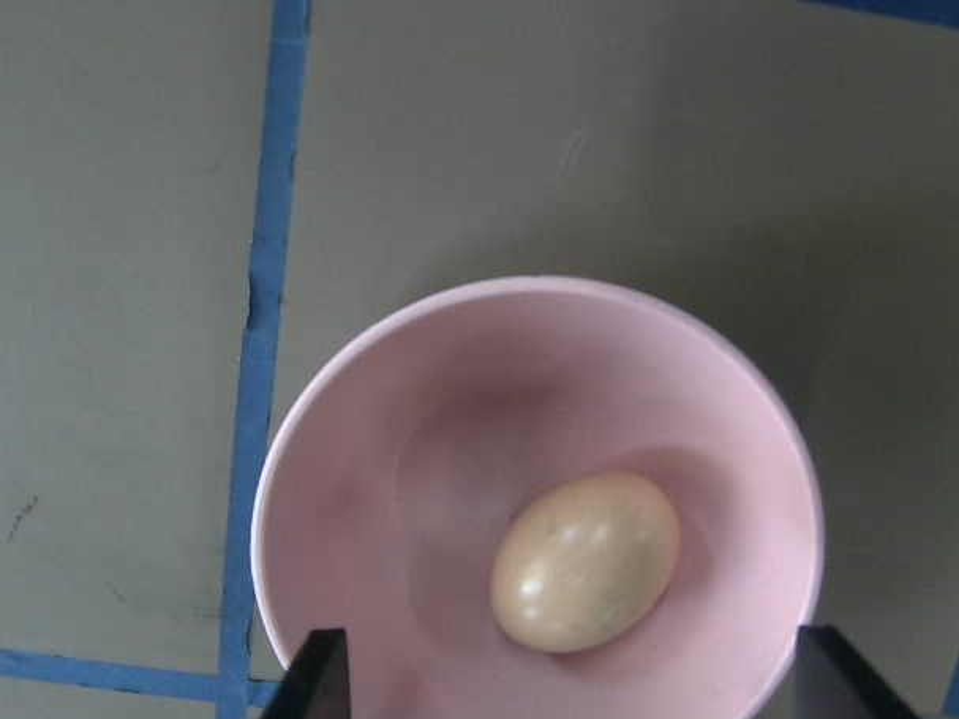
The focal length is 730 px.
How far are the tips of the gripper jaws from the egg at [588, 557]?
roughly 37 millimetres
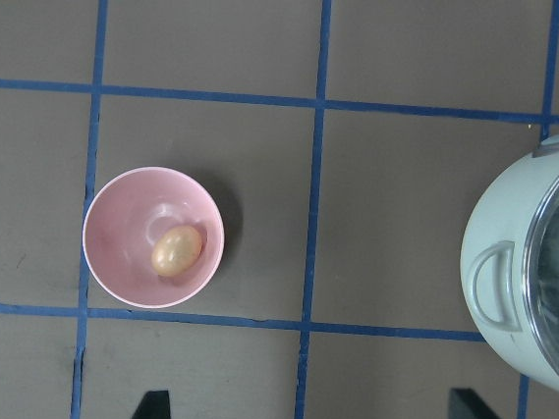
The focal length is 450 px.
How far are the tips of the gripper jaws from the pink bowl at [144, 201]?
roughly 351 millimetres
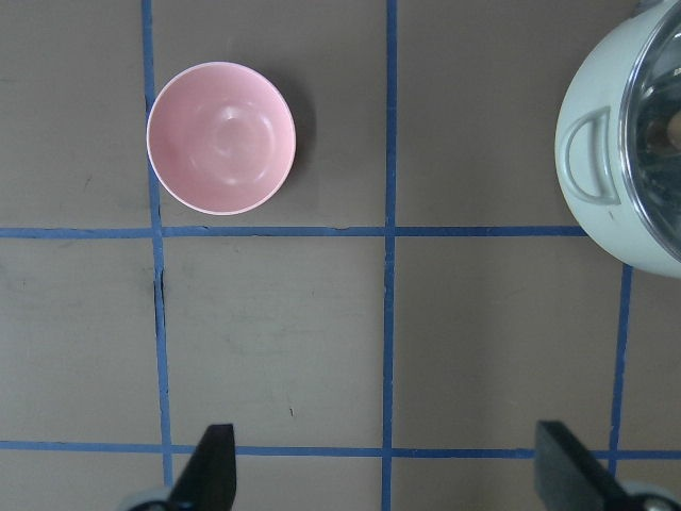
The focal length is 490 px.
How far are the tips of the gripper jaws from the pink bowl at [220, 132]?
roughly 393 millimetres
